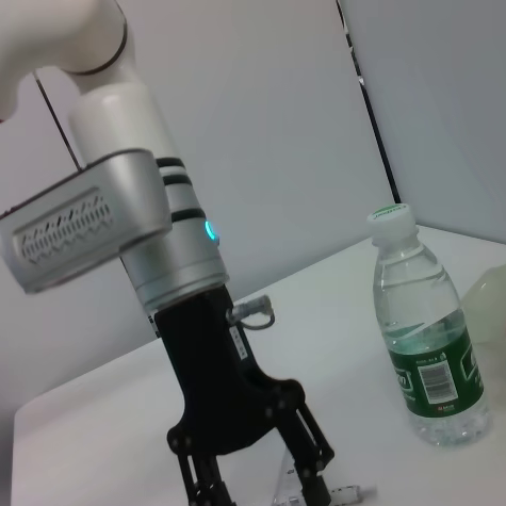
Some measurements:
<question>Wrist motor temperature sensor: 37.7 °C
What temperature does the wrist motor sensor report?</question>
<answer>37.7 °C</answer>
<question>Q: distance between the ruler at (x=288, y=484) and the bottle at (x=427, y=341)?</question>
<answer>Looks like 16.1 cm.</answer>
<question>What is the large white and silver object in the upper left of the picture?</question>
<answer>It is a robot arm.</answer>
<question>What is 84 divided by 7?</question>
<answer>12</answer>
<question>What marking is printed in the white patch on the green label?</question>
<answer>A barcode</answer>
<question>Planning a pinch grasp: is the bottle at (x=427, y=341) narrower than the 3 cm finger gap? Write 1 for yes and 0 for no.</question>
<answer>0</answer>
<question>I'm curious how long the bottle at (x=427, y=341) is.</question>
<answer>18.2 cm.</answer>
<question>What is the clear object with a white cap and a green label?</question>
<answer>A plastic water bottle</answer>
